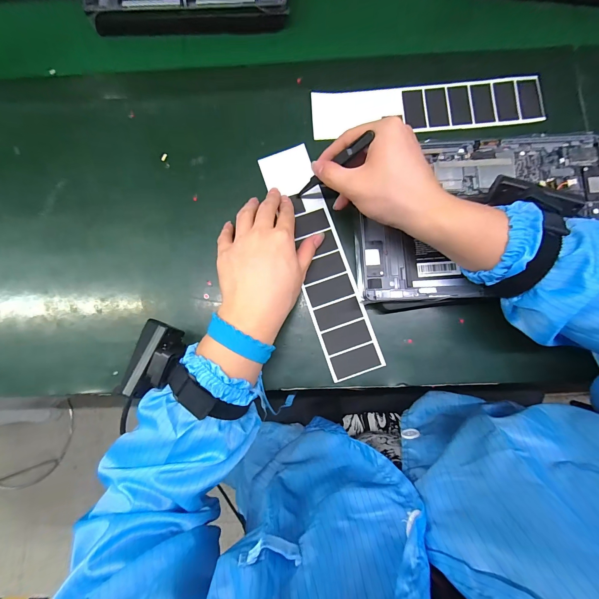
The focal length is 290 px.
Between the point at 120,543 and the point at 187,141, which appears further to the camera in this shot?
the point at 187,141

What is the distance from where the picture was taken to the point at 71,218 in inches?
13.35

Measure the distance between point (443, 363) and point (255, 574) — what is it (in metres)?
0.249

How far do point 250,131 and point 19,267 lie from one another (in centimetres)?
31.2

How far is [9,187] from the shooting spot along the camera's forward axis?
13.87 inches

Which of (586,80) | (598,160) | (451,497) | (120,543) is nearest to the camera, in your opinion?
(451,497)

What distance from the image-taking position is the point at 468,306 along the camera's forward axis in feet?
1.068

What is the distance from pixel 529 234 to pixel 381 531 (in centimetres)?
24.7

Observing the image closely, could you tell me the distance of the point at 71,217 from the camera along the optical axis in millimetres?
339

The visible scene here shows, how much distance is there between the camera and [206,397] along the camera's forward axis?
0.830 feet

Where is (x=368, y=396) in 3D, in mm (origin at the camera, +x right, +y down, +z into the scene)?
(118, 165, 499)

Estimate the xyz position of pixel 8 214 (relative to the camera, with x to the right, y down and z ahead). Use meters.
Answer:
(-0.342, -0.100, 0.344)

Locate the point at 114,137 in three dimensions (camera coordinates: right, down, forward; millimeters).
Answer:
(-226, -198, 359)

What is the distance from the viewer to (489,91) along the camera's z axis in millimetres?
348

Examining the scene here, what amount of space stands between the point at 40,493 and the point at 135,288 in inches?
48.06

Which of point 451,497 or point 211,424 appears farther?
point 211,424

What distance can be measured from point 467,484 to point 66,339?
1.327 feet

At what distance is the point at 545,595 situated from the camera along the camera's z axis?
141 mm

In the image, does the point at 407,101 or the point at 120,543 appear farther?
the point at 407,101

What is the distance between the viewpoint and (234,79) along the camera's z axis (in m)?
0.367

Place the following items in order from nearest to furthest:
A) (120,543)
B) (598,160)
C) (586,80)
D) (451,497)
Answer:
(451,497) < (120,543) < (598,160) < (586,80)

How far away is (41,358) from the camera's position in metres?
0.326

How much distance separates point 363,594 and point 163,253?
0.339 metres
